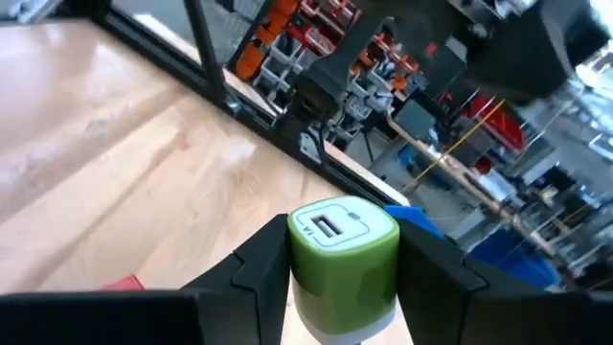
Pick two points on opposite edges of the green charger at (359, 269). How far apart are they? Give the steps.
Actual size ~ 2.9 cm
Edges: (293, 274), (396, 267)
Size in the image = sqrt((396 - 293)**2 + (274 - 267)**2) = 103 px
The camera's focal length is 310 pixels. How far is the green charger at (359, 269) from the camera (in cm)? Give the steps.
Distance = focal length * actual size / size in the image = 310 * 2.9 / 103 = 8.7 cm
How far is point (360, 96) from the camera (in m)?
2.100
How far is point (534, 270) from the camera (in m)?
2.677
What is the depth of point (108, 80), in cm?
40.0
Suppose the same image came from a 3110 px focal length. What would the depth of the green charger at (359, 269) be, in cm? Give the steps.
Distance = focal length * actual size / size in the image = 3110 * 2.9 / 103 = 87.6 cm
